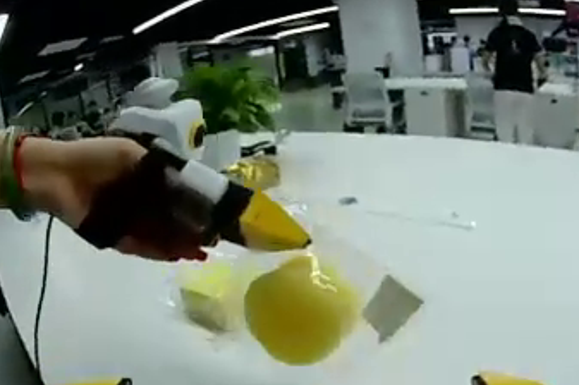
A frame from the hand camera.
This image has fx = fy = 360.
Suppose you tipped the photo onto its side so its top edge faced right. Which of the plant at 236,95 or the rounded yellow silicone block at 301,306 would sit nearer the right edge? the plant
If the image is revealed gradually from the bottom up, which of the plant at 236,95 or the rounded yellow silicone block at 301,306 appears last? the plant
Assuming identical actual sizes, which would cover fewer pixels: the plant at 236,95 or the rounded yellow silicone block at 301,306? the plant
